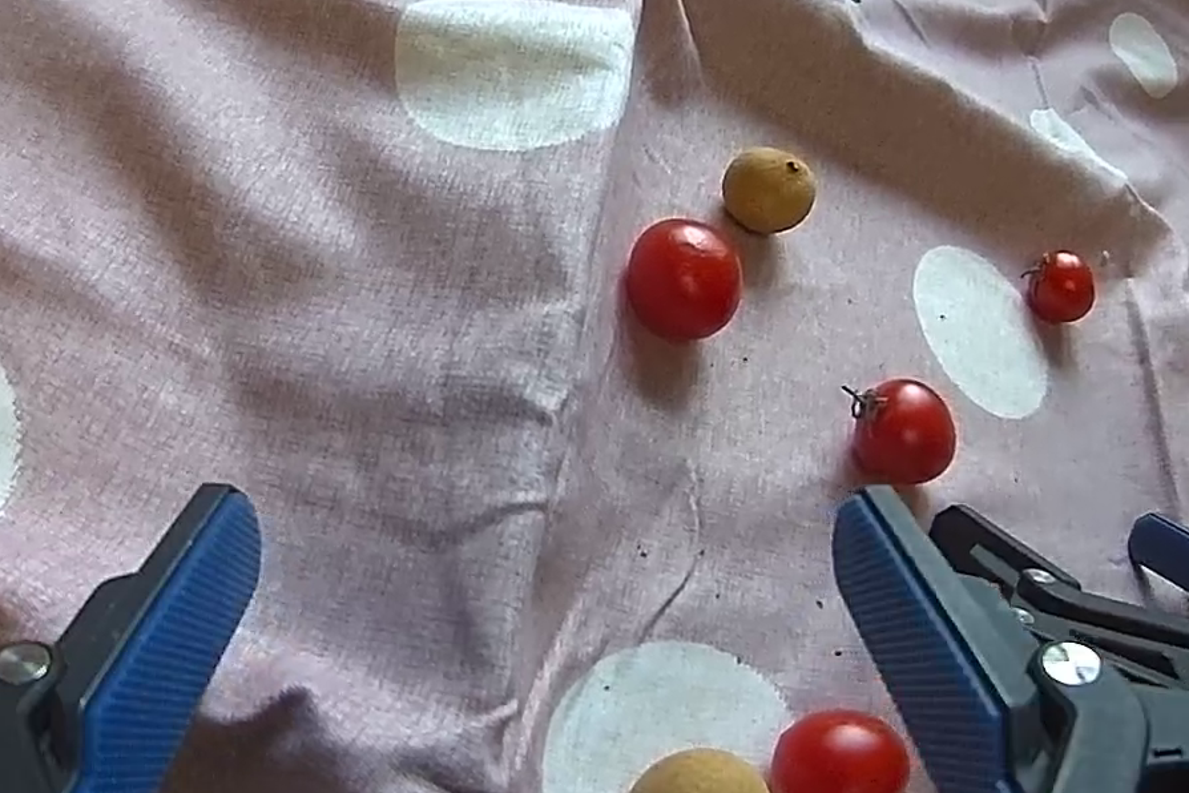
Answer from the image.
### Horizontal position check: is the pink polka-dot cloth located at (224, 81) right or left of the tomato located at (682, 268) in the image?
left

### To get the pink polka-dot cloth located at (224, 81) onto the tomato located at (682, 268), is the required image direction down or up?
down

### Would a finger opening of 2 in be too small for the tomato located at (682, 268)? True or false?
false

